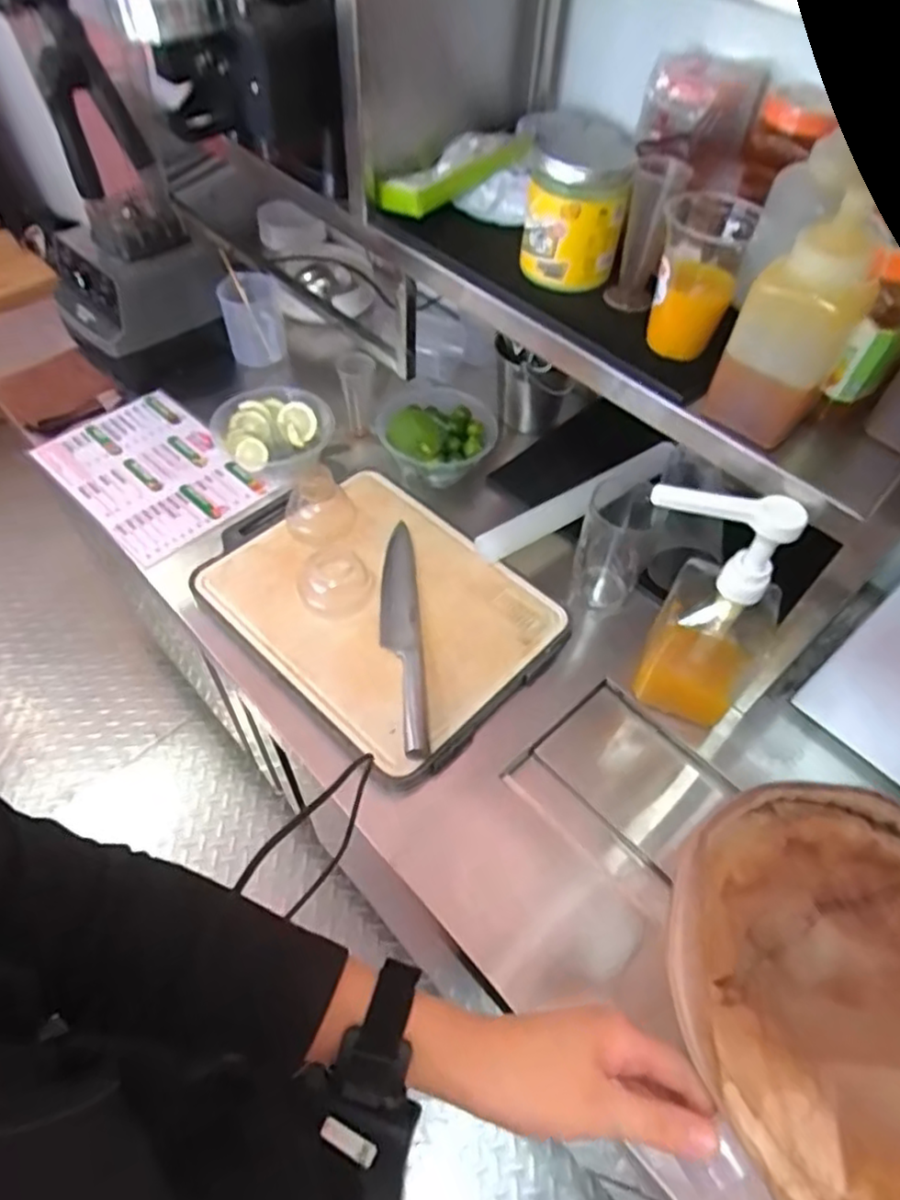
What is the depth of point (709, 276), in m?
0.570
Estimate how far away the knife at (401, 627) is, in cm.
77.2
